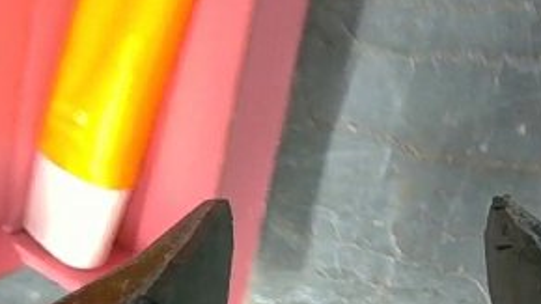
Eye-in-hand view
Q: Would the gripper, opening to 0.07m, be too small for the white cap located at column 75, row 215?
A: No
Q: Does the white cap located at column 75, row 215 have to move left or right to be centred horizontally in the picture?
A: Right
